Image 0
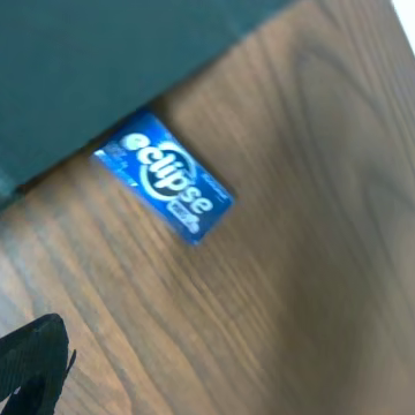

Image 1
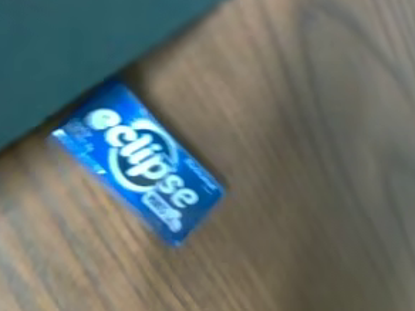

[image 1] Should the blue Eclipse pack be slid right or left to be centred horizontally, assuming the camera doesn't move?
right
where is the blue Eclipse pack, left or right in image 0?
left
